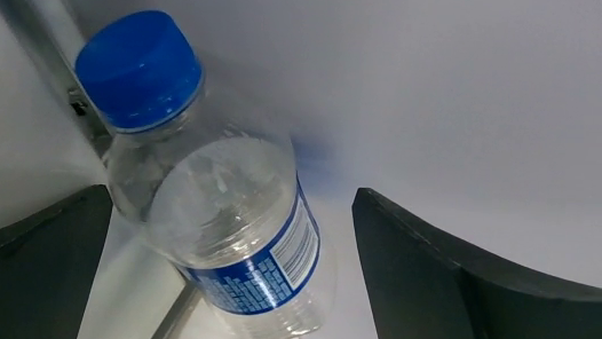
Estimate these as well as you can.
If you edit the photo so the blue cap at pixel [140, 71] and the blue label at pixel [254, 285] trade places, would the blue cap at pixel [140, 71] then be on the right or left of the blue label at pixel [254, 285]? Return JSON. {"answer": "right"}
Would a hand coming straight in from the left edge of the frame pass the blue cap at pixel [140, 71]'s horizontal position before reaching the blue label at pixel [254, 285]'s? Return JSON. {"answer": "yes"}
A graduated filter darkens the photo progressively toward its top edge. Which of the blue label at pixel [254, 285] or the blue cap at pixel [140, 71] gets darkened more? Return JSON. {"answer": "the blue cap"}
